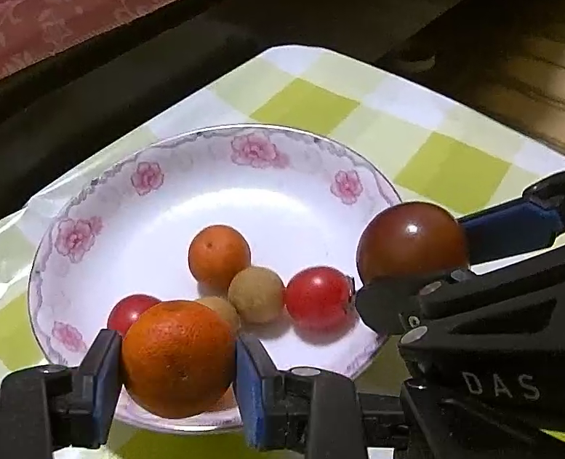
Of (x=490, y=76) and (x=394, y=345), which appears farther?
(x=490, y=76)

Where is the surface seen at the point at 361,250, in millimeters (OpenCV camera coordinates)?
(27, 7, 183)

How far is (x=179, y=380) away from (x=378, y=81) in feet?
0.966

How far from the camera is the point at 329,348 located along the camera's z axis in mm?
230

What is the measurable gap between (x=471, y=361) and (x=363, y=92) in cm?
28.4

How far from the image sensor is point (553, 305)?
95mm

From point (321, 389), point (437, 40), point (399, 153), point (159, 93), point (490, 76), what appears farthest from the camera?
point (437, 40)

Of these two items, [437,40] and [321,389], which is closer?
[321,389]

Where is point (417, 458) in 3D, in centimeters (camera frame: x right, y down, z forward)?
(2.4, 3.8, 8.4)

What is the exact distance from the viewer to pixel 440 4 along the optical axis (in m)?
0.626

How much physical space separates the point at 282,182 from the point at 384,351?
0.357 ft

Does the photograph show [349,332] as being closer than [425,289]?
No

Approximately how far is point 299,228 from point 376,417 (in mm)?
183

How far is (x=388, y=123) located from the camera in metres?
0.339

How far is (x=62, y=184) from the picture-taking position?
30.9 centimetres

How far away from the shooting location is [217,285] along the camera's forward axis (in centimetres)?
24.5

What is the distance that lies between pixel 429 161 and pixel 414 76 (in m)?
0.595

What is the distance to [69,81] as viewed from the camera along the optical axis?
32.3cm

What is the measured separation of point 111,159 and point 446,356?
0.267m

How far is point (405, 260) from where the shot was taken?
16.9cm

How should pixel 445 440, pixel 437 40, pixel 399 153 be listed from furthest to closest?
pixel 437 40 > pixel 399 153 > pixel 445 440

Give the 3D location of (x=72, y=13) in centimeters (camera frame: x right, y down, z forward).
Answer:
(-13.0, -14.0, 30.7)

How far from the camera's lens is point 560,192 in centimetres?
15.7
